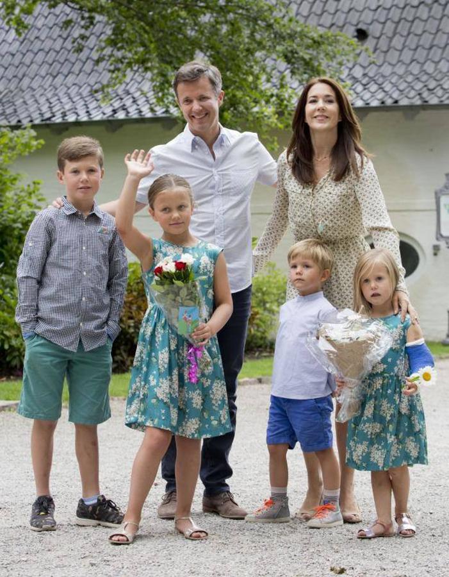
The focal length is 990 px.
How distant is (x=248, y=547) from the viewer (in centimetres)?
426

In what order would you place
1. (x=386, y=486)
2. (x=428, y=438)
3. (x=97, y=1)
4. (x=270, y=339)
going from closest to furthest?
(x=386, y=486)
(x=428, y=438)
(x=97, y=1)
(x=270, y=339)

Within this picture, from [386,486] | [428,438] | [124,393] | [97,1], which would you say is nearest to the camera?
[386,486]

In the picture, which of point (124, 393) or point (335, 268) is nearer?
point (335, 268)

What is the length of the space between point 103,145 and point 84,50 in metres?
2.19

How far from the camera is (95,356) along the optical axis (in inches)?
186

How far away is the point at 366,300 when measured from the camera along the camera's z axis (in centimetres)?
454

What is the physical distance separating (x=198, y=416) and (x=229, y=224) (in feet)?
3.18

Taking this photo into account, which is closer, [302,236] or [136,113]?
[302,236]

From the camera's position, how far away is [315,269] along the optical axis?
4680mm

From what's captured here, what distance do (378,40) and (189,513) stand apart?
1329 cm

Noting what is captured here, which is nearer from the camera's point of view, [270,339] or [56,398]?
[56,398]

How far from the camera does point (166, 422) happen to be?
4359mm

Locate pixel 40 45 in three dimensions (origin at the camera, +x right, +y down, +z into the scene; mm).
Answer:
(-3342, -4419, 18062)

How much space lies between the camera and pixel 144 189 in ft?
15.7

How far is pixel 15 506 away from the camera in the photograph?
516cm

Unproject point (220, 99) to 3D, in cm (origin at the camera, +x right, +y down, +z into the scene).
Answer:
(-2, -92, 486)

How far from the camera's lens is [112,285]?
4.83 metres

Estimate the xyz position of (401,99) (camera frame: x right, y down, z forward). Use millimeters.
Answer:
(2694, -2874, 15086)

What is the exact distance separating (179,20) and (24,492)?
7.58 m

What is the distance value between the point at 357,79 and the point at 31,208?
265 inches

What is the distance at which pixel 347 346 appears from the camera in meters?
4.26

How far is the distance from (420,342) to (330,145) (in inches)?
41.9
